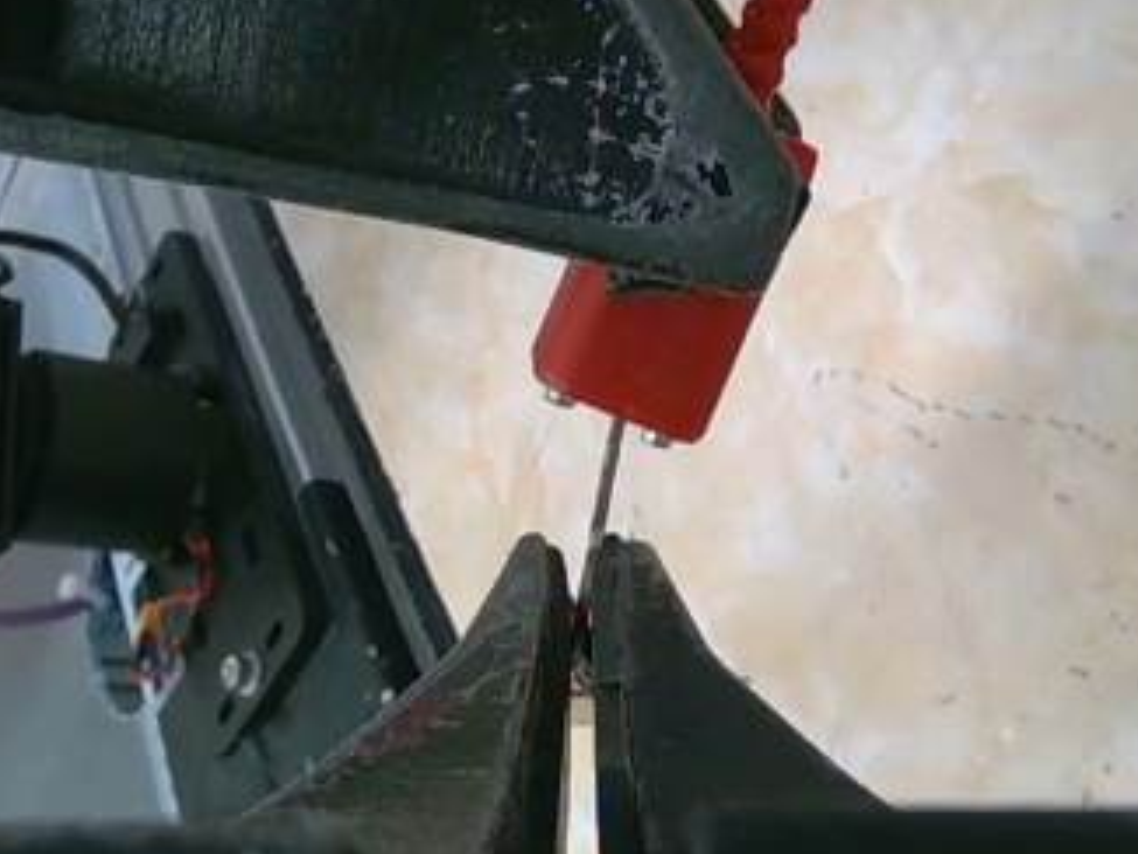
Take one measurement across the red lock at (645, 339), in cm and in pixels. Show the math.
Actual span ≈ 1.8 cm
Edge pixels: (555, 302), (730, 374)
Span in the image = √((730 - 555)² + (374 - 302)²) = 189 px
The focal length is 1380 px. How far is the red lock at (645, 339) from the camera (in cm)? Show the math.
Depth = focal length · actual span / span in the image = 1380 · 1.8 / 189 = 13.1 cm
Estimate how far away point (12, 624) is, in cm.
57.0
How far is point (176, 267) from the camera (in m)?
0.508
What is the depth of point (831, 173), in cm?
28.5
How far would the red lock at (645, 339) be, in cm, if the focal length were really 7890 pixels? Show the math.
Depth = focal length · actual span / span in the image = 7890 · 1.8 / 189 = 75.1 cm
